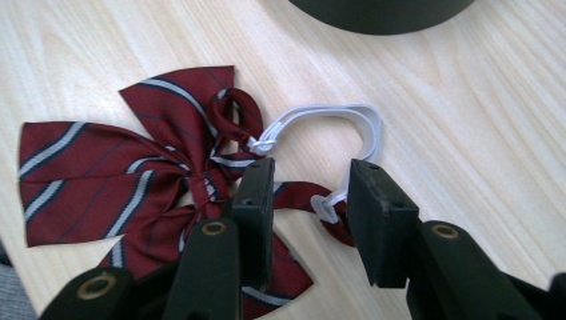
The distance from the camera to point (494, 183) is 151 mm.
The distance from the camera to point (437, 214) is 149 mm.
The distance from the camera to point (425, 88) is 158 mm.
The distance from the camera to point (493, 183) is 151 mm.
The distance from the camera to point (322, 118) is 156 mm.
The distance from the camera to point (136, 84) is 148 mm.
